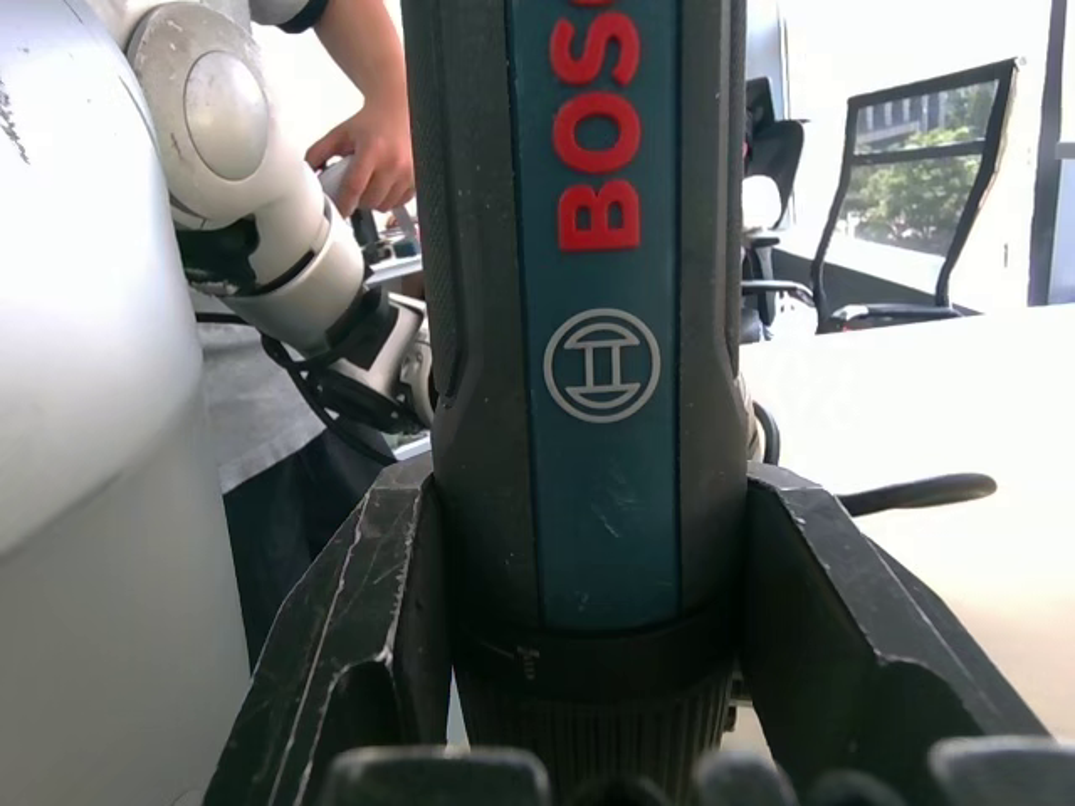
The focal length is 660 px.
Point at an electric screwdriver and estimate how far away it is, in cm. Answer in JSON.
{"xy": [576, 125], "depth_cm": 6.1}
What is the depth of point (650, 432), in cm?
6.8
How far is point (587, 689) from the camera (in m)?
0.07
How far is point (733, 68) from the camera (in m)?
0.06
